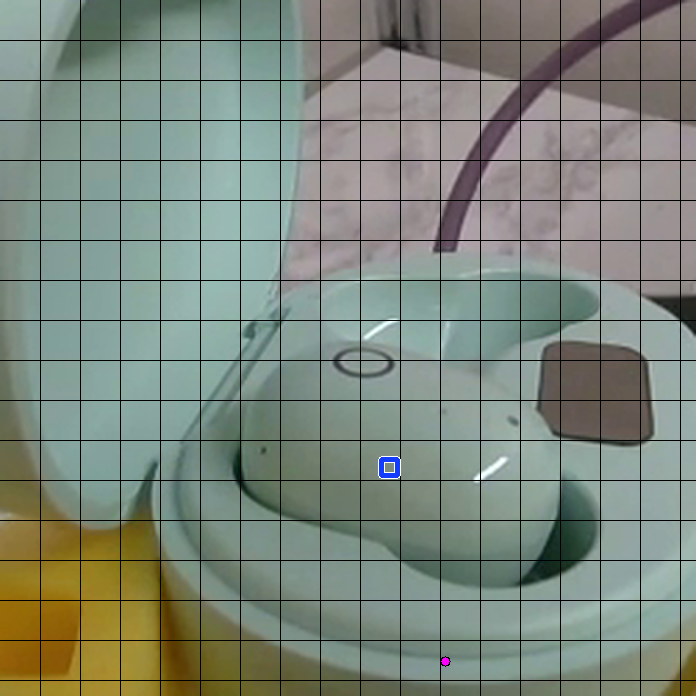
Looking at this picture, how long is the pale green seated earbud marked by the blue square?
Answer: About 0.9 inches
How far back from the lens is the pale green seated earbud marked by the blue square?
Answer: About 2.9 inches
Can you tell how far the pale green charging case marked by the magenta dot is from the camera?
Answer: About 2.5 inches
